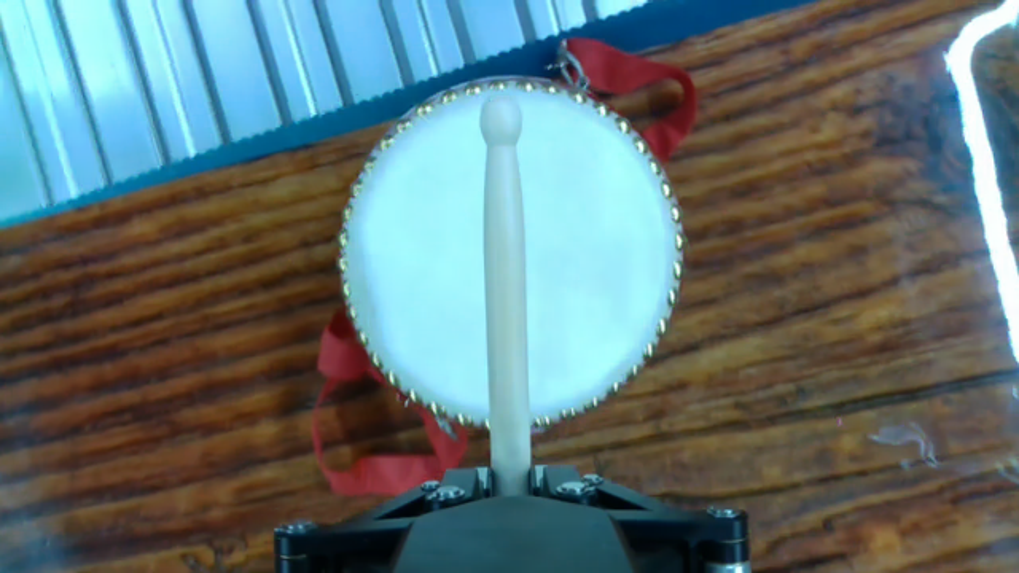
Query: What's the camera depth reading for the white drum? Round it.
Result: 0.34 metres
